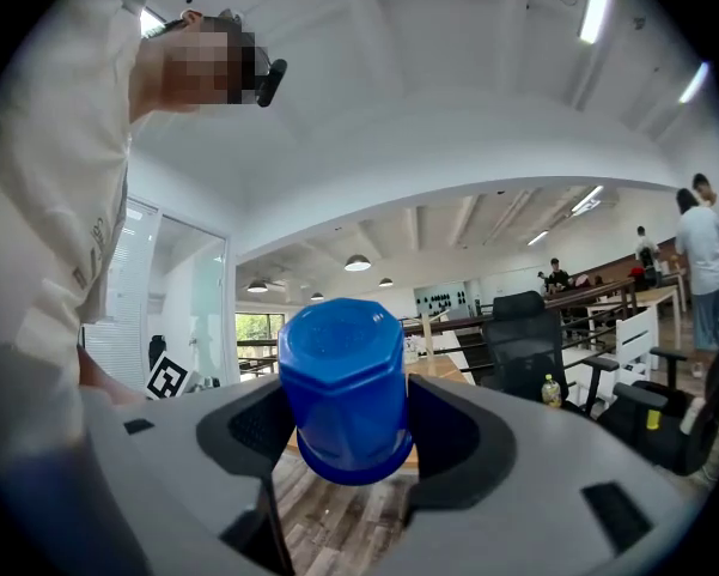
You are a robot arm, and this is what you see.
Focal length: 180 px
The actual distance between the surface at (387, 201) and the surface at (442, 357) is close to 1.4 m.
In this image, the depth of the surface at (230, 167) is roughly 2.2 m.
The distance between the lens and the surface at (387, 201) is 1.6 m.
